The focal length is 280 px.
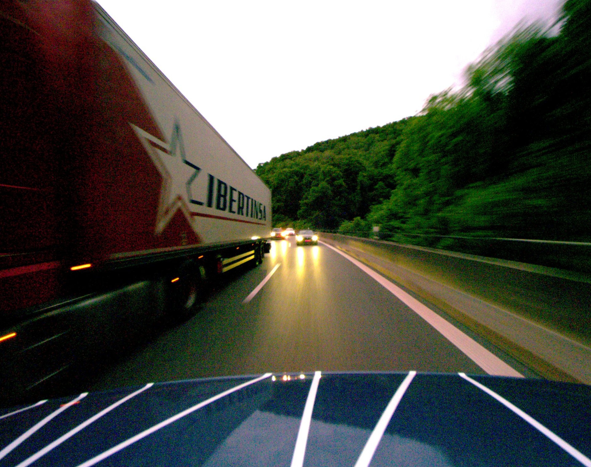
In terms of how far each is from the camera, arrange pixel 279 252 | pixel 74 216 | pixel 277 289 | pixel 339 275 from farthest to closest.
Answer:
1. pixel 279 252
2. pixel 339 275
3. pixel 277 289
4. pixel 74 216

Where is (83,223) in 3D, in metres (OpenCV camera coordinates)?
(-2.13, -0.10, 3.04)

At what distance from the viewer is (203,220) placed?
5895 mm

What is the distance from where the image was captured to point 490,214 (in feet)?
20.3

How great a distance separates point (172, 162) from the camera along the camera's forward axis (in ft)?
15.3

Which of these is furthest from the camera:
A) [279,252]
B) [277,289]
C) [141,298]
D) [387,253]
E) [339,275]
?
[279,252]

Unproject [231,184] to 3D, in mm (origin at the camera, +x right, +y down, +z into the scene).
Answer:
(-1753, -1362, 8017)

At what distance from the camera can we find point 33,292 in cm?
246

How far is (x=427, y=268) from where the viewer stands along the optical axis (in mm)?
6901

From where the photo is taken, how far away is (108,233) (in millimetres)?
3267

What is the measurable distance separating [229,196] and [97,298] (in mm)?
4606

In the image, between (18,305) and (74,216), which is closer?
(18,305)

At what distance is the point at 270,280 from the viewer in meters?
9.29

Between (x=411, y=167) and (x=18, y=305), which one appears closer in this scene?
(x=18, y=305)

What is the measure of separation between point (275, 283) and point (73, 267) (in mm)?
6088

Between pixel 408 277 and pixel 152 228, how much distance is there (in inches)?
265

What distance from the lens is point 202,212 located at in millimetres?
5879

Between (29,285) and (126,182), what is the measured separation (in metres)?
1.54

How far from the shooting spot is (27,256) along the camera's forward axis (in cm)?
241

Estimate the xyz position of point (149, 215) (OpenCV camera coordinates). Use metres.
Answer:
(-1.98, -0.25, 4.02)

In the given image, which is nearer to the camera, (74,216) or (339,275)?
(74,216)

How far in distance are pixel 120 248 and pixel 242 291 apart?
15.7 ft

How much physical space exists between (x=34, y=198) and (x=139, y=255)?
4.74 ft
